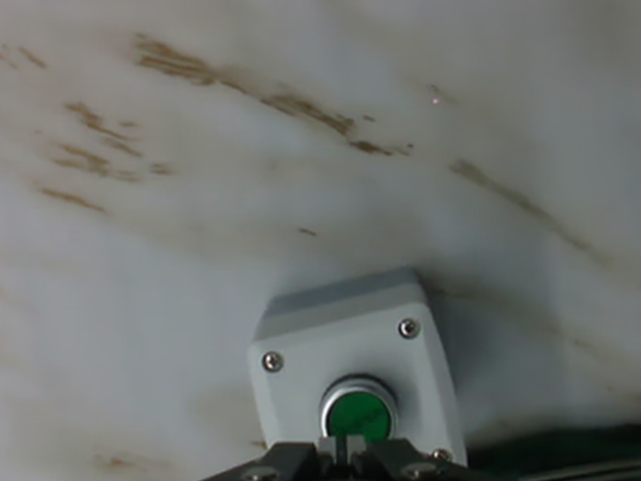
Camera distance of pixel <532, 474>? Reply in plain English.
363 mm.
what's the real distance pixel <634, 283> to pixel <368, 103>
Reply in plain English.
It comes to 140 mm.
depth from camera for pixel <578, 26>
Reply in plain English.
Maybe 347 mm.
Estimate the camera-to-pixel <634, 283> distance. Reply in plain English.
Close to 363 mm.
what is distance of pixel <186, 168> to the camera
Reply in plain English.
Close to 362 mm.
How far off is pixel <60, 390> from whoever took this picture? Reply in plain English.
Approximately 378 mm.
